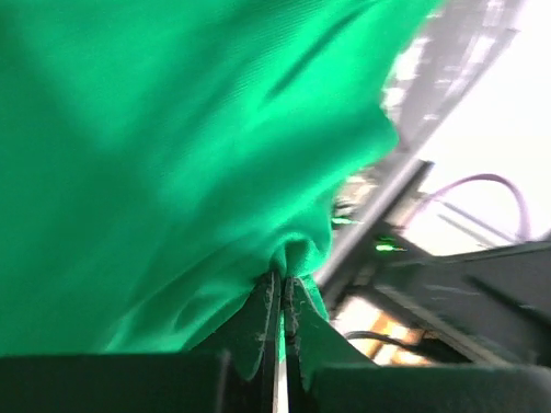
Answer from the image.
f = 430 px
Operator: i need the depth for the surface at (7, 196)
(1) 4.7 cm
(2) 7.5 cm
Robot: (2) 7.5 cm
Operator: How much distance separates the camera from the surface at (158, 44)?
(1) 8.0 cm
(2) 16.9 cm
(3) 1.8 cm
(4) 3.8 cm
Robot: (1) 8.0 cm
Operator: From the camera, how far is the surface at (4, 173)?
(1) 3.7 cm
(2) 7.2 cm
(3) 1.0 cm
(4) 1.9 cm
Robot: (2) 7.2 cm
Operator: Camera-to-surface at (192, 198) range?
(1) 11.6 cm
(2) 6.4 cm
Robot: (1) 11.6 cm
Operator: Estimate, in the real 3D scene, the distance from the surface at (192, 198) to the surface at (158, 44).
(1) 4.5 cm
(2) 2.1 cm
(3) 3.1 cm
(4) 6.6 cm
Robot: (1) 4.5 cm
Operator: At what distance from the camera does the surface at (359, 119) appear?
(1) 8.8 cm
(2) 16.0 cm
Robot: (2) 16.0 cm
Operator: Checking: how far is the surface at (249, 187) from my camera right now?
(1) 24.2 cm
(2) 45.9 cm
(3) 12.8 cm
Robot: (3) 12.8 cm
